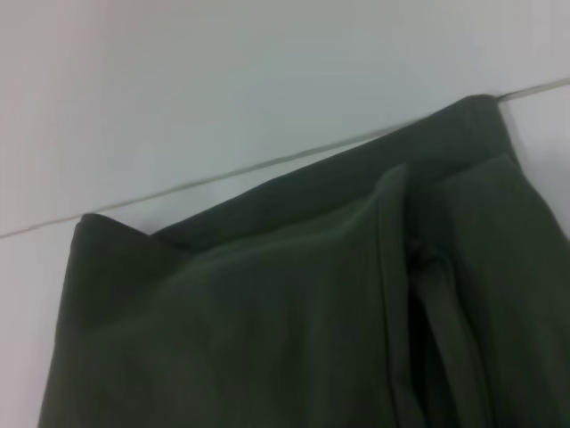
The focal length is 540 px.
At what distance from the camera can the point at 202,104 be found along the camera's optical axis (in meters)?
0.410

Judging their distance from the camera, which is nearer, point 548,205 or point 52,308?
point 548,205

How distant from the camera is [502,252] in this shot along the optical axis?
0.232 metres

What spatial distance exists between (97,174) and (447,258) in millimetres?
306

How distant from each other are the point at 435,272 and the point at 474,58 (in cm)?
13.3

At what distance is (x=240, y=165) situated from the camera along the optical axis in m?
0.359

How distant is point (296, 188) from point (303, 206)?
0.012 m

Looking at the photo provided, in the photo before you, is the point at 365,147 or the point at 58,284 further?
the point at 58,284

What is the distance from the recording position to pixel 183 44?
46.0 centimetres

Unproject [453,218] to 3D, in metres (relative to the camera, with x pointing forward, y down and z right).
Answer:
(0.252, 0.001, 0.076)

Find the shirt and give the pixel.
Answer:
(312, 339)

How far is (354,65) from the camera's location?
1.136ft

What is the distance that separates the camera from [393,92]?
1.050ft

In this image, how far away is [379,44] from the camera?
34.3cm

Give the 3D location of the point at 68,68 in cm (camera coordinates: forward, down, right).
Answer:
(55.0, -14.9, -22.5)

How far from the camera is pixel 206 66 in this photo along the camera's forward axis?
1.407 feet

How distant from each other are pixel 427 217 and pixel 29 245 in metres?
0.334
